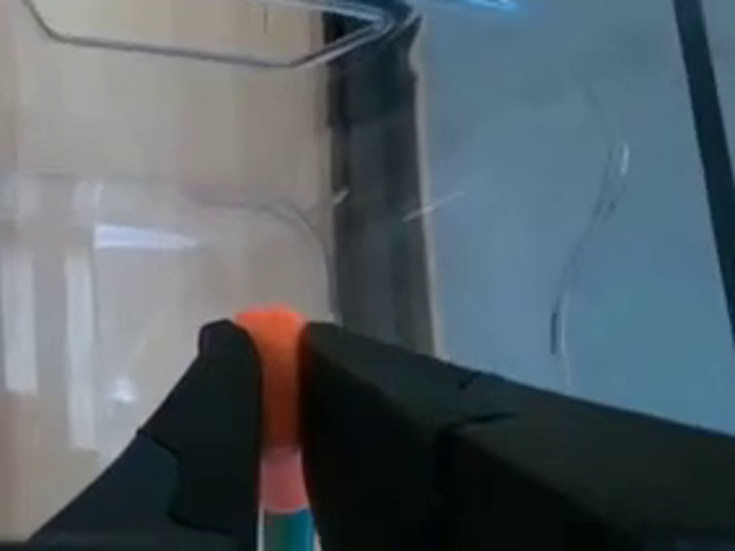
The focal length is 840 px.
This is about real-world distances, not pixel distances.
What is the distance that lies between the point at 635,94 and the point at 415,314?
1459 millimetres

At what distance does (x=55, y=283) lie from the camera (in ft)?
0.726

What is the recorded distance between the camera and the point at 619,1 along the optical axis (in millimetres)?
1629

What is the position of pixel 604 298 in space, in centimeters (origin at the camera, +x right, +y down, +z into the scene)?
(37.6, 3.6, 150.7)

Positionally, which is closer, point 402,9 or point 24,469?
point 24,469

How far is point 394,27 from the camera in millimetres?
285

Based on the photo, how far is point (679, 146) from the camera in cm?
165.7

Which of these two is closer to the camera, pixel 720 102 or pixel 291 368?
pixel 291 368

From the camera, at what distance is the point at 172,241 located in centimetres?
24.1

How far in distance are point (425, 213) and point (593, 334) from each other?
1258 millimetres

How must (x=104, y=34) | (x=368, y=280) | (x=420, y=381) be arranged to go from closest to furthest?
(x=420, y=381) < (x=104, y=34) < (x=368, y=280)

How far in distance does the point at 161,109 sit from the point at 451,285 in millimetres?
105

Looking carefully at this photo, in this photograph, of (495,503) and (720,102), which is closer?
(495,503)

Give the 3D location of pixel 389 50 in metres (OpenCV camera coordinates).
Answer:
(0.006, -0.074, 0.283)

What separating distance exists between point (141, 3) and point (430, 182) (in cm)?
10.7

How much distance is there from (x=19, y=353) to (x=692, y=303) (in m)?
1.533

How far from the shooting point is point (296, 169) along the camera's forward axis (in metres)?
0.266

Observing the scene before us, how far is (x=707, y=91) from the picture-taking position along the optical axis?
1723 millimetres

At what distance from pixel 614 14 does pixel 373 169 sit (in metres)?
1.475

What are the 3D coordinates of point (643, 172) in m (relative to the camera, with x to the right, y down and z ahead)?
(0.465, -0.182, 1.596)

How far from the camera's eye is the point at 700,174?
1.672 m

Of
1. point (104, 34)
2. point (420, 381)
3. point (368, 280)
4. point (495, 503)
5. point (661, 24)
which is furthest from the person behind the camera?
point (661, 24)

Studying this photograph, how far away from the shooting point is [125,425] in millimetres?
225
